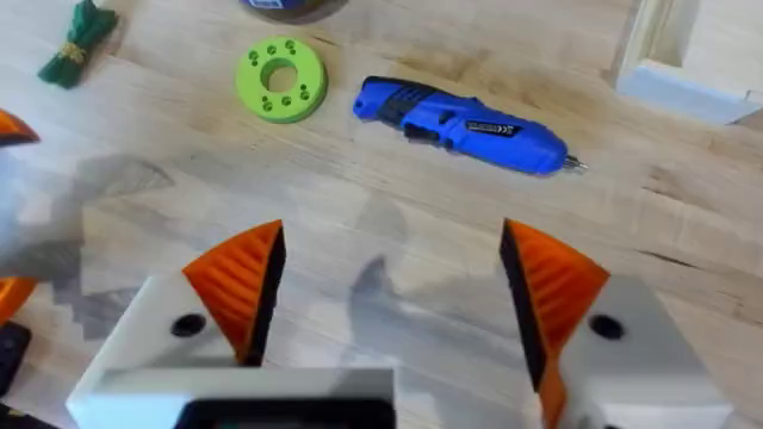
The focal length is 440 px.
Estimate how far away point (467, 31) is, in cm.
45.8
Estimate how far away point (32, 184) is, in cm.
45.4
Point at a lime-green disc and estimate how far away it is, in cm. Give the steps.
Location: (287, 106)
Opposite edges: (250, 48), (313, 110)
Size in the image = √((313 - 250)² + (110 - 48)²) = 88 px
Physical size ≈ 9.2 cm
Distance from the camera = focal length × physical size / size in the image = 440 × 9.2 / 88 = 46.0 cm
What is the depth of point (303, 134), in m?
0.449
